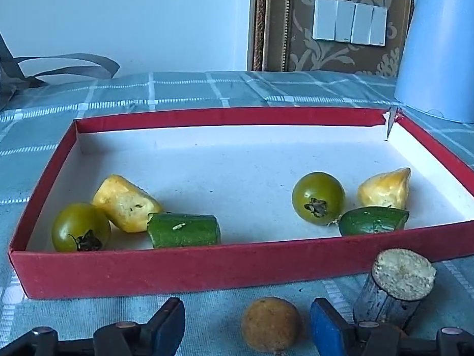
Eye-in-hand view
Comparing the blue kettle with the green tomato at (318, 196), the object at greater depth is the blue kettle.
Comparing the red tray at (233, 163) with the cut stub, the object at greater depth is the red tray.
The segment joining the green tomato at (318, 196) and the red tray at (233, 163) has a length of 10 cm.
